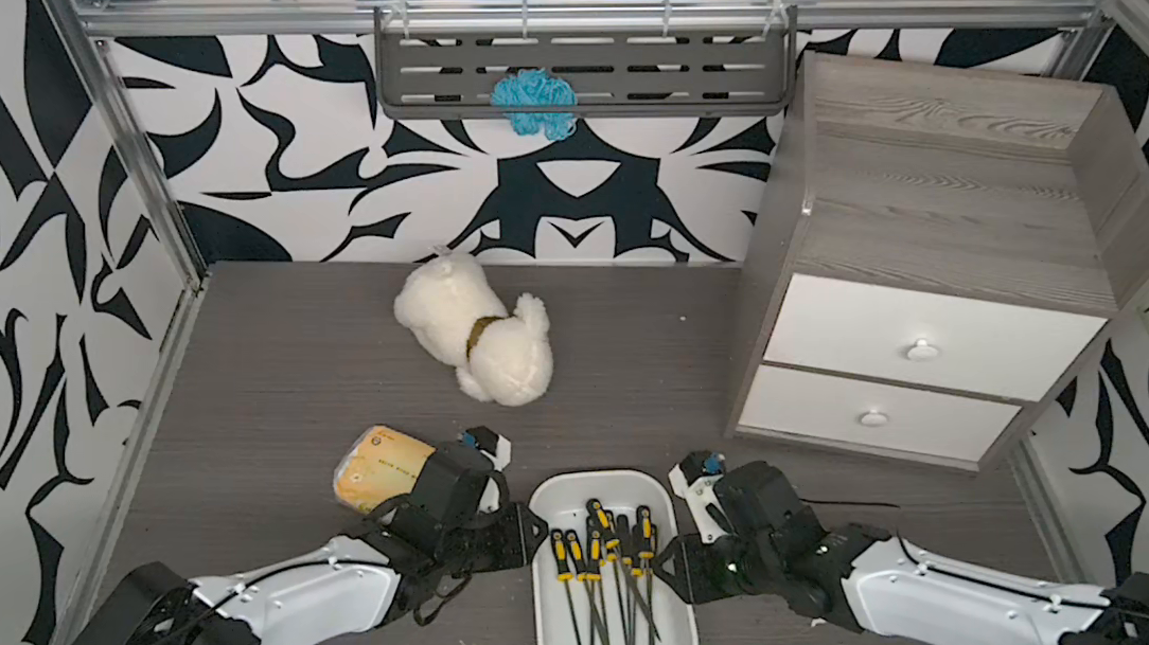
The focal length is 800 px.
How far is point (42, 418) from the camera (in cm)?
91.2
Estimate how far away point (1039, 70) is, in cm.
103.1
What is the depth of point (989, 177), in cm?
87.9
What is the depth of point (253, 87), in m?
1.032
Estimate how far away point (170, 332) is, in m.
1.209
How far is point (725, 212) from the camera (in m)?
1.199
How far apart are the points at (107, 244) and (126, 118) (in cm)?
16.4
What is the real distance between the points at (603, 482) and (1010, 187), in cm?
55.0
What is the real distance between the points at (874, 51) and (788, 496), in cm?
62.7
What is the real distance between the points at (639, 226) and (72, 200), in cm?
75.0
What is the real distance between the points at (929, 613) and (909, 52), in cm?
74.8
